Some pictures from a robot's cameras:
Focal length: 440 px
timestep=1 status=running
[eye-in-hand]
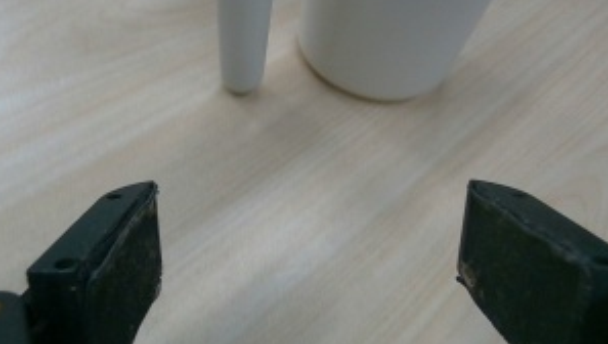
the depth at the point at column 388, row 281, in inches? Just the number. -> 5.7
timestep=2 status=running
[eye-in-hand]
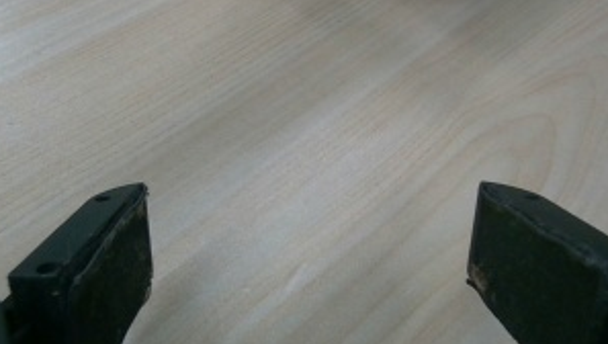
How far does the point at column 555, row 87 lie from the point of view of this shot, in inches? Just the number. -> 6.5
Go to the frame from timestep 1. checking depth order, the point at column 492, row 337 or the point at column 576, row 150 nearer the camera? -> point at column 492, row 337
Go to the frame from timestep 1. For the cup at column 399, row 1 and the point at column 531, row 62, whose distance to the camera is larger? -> point at column 531, row 62
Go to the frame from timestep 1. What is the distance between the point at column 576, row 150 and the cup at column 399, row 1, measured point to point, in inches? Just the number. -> 4.2
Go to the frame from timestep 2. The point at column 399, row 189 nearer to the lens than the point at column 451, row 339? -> nope
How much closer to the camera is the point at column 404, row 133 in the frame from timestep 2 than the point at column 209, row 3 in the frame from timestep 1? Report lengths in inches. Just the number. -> 2.6
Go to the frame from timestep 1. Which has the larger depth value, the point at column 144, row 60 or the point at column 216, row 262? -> point at column 144, row 60
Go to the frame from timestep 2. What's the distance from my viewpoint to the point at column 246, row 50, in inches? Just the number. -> 6.2
